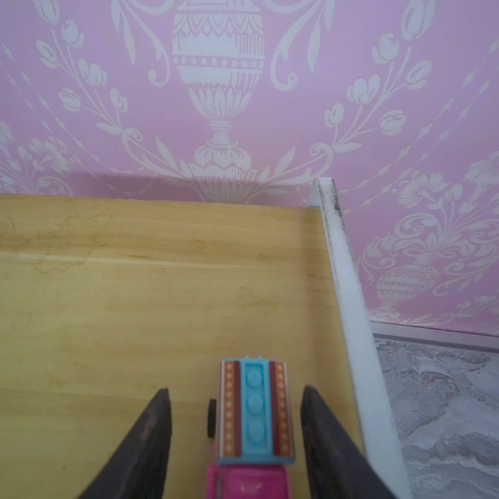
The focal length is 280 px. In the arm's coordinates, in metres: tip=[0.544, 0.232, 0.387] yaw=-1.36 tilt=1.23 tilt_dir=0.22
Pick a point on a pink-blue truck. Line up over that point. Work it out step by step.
Pink-blue truck: pixel (254, 411)
Where the gripper would land: (234, 404)
Error right in the image ≈ 0.007 m
Error up in the image ≈ -0.001 m
Image right, in the arm's axes = (cos(yaw), sin(yaw)) = (cos(-1.36), sin(-1.36)) = (0.209, -0.978)
Image up, in the arm's axes = (-sin(yaw), cos(yaw)) = (0.978, 0.209)
Move = error right × image right + error up × image up = 0.007 × (0.209, -0.978) + (-0.001) × (0.978, 0.209) = (0.000, -0.007) m
Target = tip + move = (0.544, 0.232) + (0.000, -0.007) = (0.544, 0.225) m
Length of the move = √(0.000² + (-0.007)²) = 0.007 m
Lined up already (within 0.02 m)? 0.007 < 0.02, so yes
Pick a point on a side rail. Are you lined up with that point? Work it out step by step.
Side rail: pixel (347, 302)
Where the gripper would land: (234, 404)
Error right in the image ≈ 0.050 m
Error up in the image ≈ 0.041 m
Image right, in the arm's axes = (cos(yaw), sin(yaw)) = (cos(-1.36), sin(-1.36)) = (0.209, -0.978)
Image up, in the arm's axes = (-sin(yaw), cos(yaw)) = (0.978, 0.209)
Move = error right × image right + error up × image up = 0.050 × (0.209, -0.978) + 0.041 × (0.978, 0.209) = (0.051, -0.040) m
Target = tip + move = (0.544, 0.232) + (0.051, -0.040) = (0.595, 0.192) m
Length of the move = √(0.051² + (-0.040)²) = 0.065 m
Lined up (within 0.02 m)? 0.065 ≥ 0.02, so no
